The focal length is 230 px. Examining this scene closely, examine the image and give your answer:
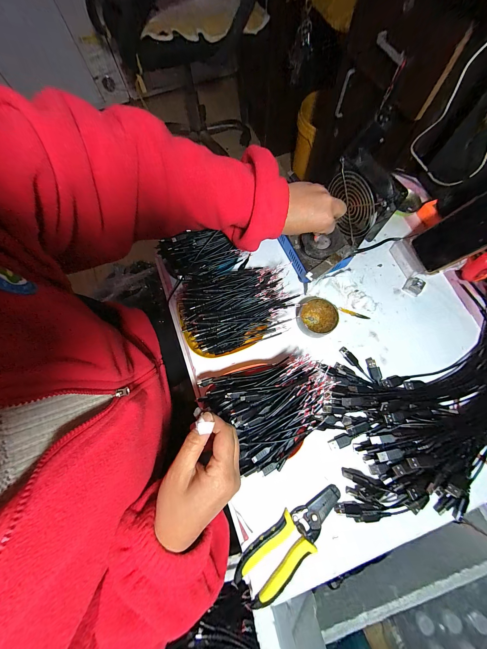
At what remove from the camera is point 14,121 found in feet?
0.62

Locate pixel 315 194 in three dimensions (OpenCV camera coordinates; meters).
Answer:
(0.095, -0.172, 0.300)

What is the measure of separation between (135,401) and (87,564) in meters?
0.14

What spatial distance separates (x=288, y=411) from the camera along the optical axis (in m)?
0.31

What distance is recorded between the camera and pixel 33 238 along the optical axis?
19.8 centimetres

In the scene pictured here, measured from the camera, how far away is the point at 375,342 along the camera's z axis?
0.39 metres

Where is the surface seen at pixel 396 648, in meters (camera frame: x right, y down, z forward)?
(0.393, 0.831, 0.582)

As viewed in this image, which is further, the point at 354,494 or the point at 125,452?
the point at 354,494

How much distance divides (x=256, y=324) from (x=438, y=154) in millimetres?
501

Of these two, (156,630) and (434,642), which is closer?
(156,630)

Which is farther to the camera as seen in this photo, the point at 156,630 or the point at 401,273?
the point at 401,273

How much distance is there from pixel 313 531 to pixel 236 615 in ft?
0.67

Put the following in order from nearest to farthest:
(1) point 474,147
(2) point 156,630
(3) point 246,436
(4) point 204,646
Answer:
1. (2) point 156,630
2. (3) point 246,436
3. (4) point 204,646
4. (1) point 474,147

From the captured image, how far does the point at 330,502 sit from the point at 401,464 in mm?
110

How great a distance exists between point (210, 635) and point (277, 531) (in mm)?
230

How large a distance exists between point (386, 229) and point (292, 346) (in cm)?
31.5

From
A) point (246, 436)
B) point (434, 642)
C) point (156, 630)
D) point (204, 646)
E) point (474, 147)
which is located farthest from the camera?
point (434, 642)

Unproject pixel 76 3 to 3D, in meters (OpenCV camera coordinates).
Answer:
(-0.744, -1.433, 1.012)

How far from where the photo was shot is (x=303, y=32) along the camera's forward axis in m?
0.68

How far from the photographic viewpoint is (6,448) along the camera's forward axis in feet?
0.54

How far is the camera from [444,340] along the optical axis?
0.39 metres

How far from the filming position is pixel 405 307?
409 mm

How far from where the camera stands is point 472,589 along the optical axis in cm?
52.7
